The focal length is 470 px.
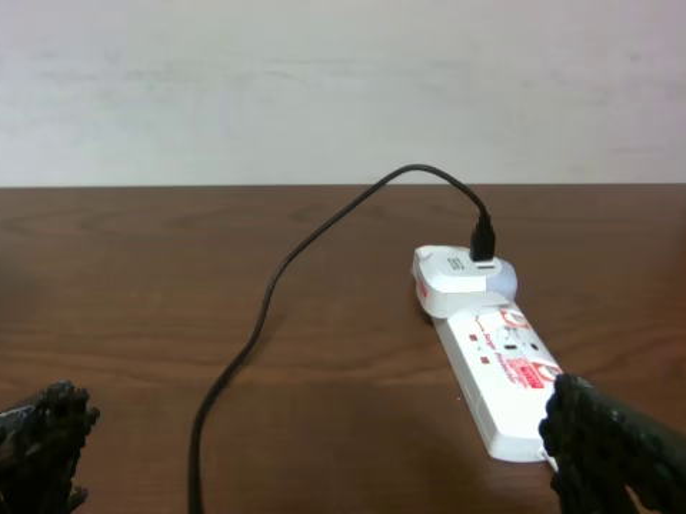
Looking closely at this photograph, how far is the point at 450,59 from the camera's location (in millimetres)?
550

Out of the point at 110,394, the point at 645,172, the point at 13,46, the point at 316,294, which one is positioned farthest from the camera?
the point at 645,172

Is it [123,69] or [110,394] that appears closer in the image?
[110,394]

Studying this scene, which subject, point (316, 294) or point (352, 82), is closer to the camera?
point (316, 294)

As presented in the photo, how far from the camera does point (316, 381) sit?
31.9cm

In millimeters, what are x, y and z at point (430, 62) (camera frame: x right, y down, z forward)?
(102, -228, 550)

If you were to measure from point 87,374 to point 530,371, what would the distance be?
301 millimetres

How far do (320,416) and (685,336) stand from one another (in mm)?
303

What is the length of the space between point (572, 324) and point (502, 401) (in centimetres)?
14.5

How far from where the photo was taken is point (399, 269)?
1.447 feet

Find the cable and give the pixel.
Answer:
[266,309]

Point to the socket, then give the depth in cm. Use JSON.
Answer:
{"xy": [498, 356], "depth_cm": 31.8}

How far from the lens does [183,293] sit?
398 millimetres

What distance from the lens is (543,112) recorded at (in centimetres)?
59.5

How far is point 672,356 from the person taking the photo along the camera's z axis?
1.202ft

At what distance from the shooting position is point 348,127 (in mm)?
581

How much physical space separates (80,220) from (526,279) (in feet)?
1.575

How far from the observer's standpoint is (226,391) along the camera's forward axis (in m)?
0.308

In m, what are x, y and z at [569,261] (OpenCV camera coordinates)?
(0.222, 0.005, 0.474)
